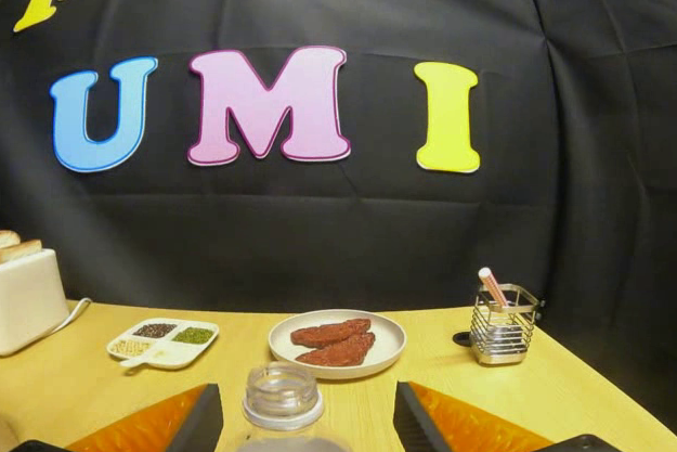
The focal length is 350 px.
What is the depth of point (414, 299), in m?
0.76
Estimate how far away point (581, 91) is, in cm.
61.6
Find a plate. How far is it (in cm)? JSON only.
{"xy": [383, 352], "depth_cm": 46.3}
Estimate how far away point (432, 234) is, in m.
0.73
